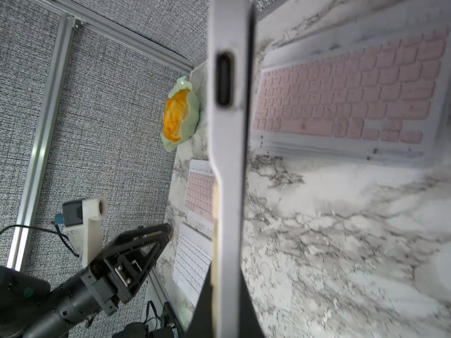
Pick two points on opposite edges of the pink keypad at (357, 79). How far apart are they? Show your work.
Real size: about 22.5 cm
Edges: (266, 72), (435, 85)
Size in the image = sqrt((435 - 266)^2 + (85 - 72)^2) = 169 px
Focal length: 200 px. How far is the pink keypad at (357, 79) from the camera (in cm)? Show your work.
Depth = focal length * real size / size in the image = 200 * 22.5 / 169 = 26.6 cm
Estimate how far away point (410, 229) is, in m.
0.19
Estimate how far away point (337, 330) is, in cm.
23.0
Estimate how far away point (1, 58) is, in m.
0.55
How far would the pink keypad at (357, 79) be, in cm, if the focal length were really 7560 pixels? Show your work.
Depth = focal length * real size / size in the image = 7560 * 22.5 / 169 = 1006.5 cm
